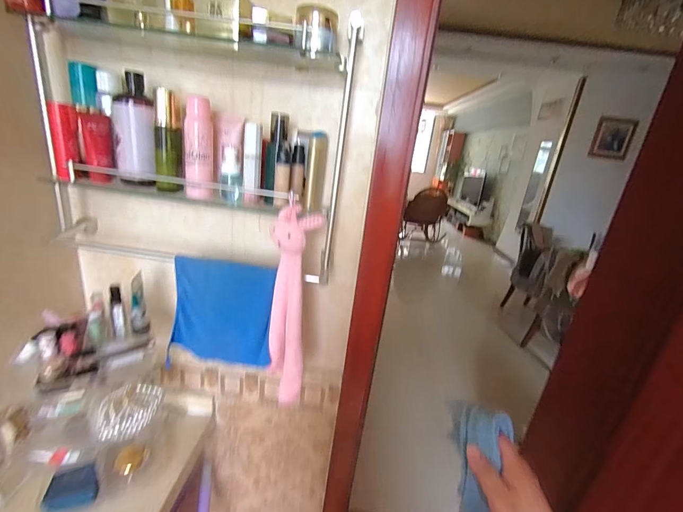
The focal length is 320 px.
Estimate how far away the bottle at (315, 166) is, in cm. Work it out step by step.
Edge pixels: (320, 130), (310, 212)
Physical size ≈ 14.6 cm
Size in the image = sqrt((320 - 310)^2 + (212 - 130)^2) = 83 px
Distance from the camera = focal length * physical size / size in the image = 320 * 14.6 / 83 = 56.3 cm
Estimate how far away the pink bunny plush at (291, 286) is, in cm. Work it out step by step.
Edge pixels: (306, 214), (279, 402)
Physical size ≈ 32.4 cm
Size in the image = sqrt((306 - 279)^2 + (402 - 214)^2) = 190 px
Distance from the camera = focal length * physical size / size in the image = 320 * 32.4 / 190 = 54.6 cm
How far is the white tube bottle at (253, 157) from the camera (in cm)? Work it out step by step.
Edge pixels: (253, 122), (250, 205)
Physical size ≈ 13.7 cm
Size in the image = sqrt((253 - 250)^2 + (205 - 122)^2) = 83 px
Distance from the camera = focal length * physical size / size in the image = 320 * 13.7 / 83 = 52.8 cm
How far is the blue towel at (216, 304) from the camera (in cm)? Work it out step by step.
Edge pixels: (222, 259), (222, 363)
Physical size ≈ 19.9 cm
Size in the image = 363 - 259 = 104 px
Distance from the camera = focal length * physical size / size in the image = 320 * 19.9 / 104 = 61.2 cm
